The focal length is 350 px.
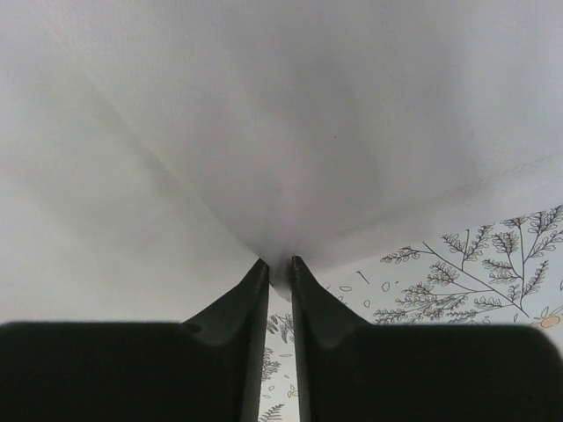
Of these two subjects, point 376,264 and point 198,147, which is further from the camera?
point 376,264

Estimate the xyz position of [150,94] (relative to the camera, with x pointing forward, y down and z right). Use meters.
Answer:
(0.114, -0.040, -0.043)

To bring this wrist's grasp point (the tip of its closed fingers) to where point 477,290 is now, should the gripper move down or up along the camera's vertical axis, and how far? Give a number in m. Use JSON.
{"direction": "down", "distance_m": 0.021}

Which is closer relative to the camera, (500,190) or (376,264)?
(500,190)

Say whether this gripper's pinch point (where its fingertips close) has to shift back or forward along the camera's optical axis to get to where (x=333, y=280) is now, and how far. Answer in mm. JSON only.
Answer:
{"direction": "forward", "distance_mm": 22}

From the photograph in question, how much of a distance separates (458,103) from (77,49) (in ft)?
0.41

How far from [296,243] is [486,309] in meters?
0.12

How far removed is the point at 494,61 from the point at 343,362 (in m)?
0.11

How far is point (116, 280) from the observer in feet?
0.55

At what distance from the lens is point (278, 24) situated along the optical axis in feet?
0.33

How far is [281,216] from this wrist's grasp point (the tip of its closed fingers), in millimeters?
19

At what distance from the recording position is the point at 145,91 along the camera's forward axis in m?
0.11

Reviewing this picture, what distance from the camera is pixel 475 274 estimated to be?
0.564ft

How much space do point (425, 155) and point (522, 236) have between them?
7.1 cm

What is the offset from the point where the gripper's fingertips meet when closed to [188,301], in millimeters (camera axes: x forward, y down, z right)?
(29, 25, -47)

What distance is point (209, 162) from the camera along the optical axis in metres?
0.13

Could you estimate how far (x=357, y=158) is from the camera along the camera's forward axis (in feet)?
0.42

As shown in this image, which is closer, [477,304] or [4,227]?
[4,227]

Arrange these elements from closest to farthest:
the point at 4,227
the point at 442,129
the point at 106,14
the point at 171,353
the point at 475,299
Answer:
the point at 171,353, the point at 106,14, the point at 442,129, the point at 4,227, the point at 475,299

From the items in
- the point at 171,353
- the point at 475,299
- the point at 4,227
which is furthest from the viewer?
the point at 475,299

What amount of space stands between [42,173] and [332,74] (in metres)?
0.11

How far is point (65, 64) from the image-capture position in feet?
0.35

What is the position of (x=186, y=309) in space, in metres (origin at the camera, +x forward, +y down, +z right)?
(0.183, 0.050, -0.050)

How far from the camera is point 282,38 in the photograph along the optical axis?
104 millimetres

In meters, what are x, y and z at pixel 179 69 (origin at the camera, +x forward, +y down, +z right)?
(0.109, -0.046, -0.032)

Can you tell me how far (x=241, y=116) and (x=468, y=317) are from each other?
16.8 centimetres

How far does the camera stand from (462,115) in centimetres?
12.0
